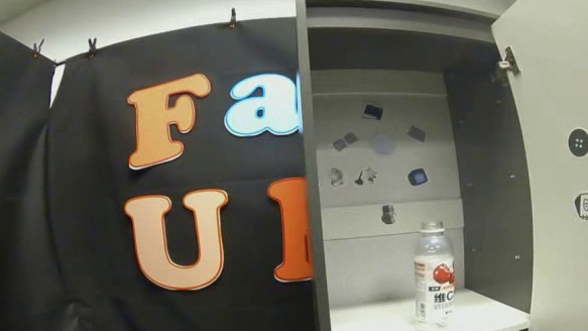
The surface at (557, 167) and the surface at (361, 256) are 0.443 meters apart.
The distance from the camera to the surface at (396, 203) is 0.687 meters.
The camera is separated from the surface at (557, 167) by 0.360 meters.
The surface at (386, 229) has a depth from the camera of 0.661 meters.
